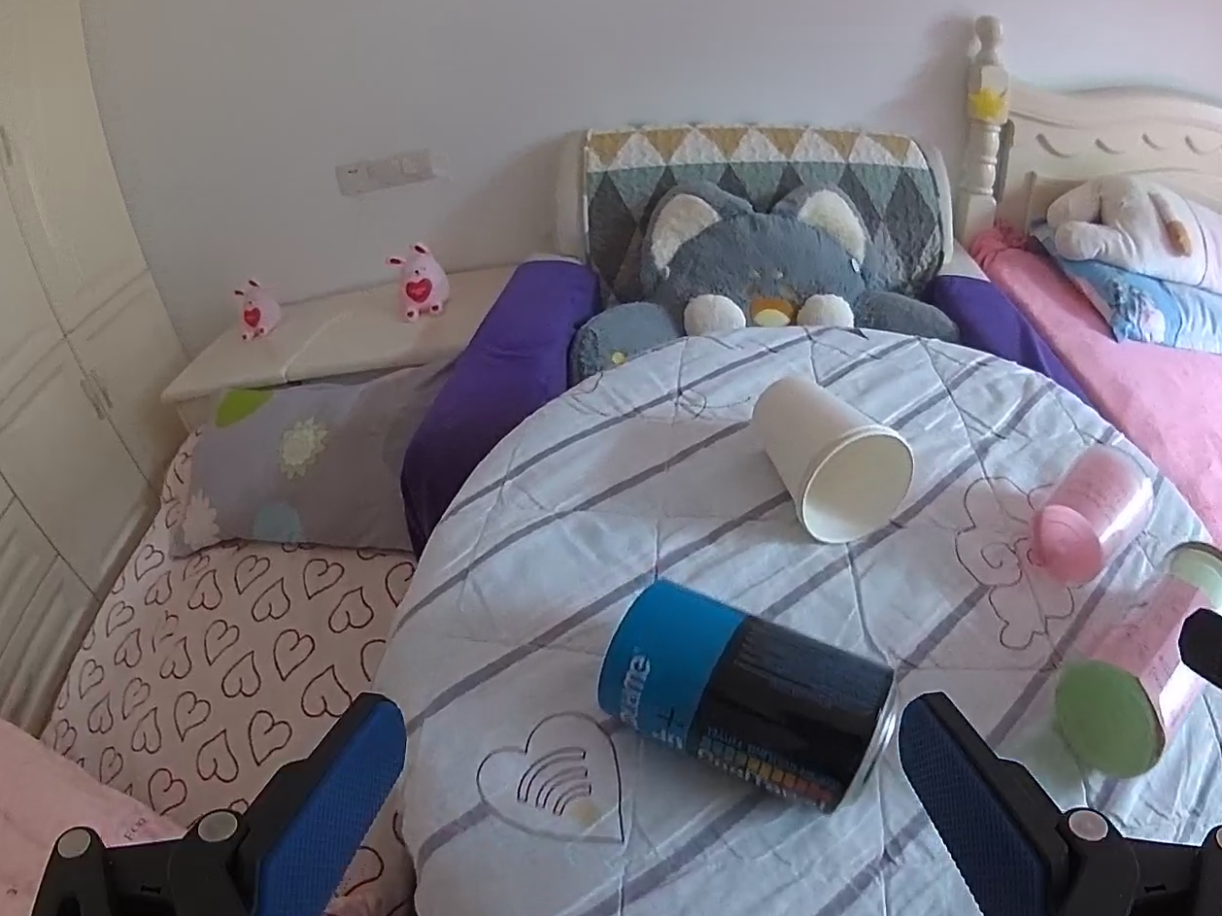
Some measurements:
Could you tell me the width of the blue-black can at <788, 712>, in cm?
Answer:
roughly 6.2 cm
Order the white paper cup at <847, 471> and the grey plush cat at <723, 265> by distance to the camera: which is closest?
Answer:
the white paper cup
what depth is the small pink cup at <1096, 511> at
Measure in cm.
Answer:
roughly 26.8 cm
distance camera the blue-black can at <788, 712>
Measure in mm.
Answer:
roughly 208 mm
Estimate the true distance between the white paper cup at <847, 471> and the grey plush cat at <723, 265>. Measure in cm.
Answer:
roughly 70.7 cm
